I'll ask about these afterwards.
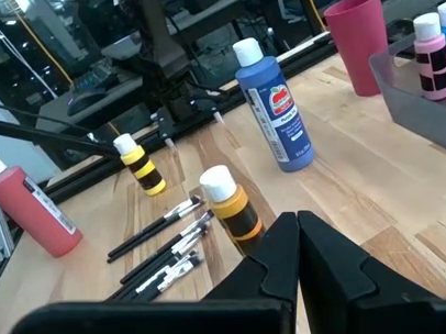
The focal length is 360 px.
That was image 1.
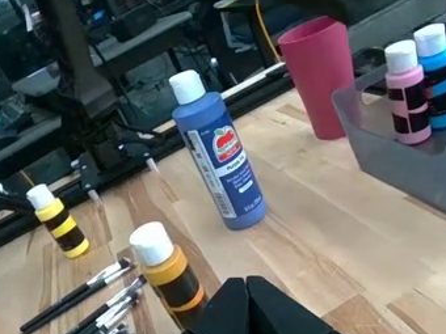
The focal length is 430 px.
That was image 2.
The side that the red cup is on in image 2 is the right.
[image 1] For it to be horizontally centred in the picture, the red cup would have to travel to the left.
